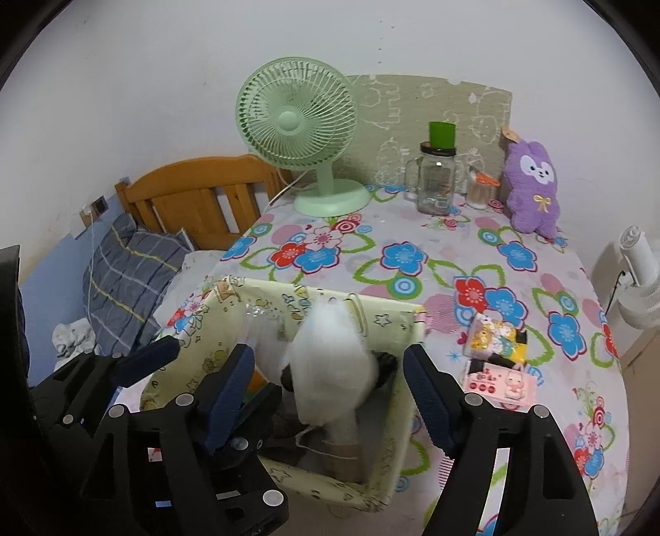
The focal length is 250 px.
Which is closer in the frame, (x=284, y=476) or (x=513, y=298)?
(x=284, y=476)

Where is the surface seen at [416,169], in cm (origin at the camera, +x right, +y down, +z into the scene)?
(21.4, -27.5, 54.7)

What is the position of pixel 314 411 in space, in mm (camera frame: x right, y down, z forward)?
(-10, 98, 175)

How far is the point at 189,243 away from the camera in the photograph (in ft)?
2.929

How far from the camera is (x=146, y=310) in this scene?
684mm

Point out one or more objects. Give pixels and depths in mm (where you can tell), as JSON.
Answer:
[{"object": "green fan", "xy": [297, 120], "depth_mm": 338}, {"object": "purple plush", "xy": [532, 186], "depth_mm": 357}, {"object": "white cloth", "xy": [330, 371]}, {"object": "glass jar", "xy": [435, 182]}]

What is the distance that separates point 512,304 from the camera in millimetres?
285

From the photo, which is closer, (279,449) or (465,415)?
(465,415)

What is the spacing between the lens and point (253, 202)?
2.431 feet

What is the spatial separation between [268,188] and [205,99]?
1.177 feet

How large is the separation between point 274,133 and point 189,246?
0.701 metres

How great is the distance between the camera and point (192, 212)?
82.8cm

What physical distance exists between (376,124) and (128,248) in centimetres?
100.3

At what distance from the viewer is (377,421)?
0.683 ft

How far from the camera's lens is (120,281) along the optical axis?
0.715m

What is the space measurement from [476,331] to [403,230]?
25.0 cm

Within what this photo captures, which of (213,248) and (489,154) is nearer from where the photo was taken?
(489,154)

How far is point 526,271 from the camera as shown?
0.325 meters
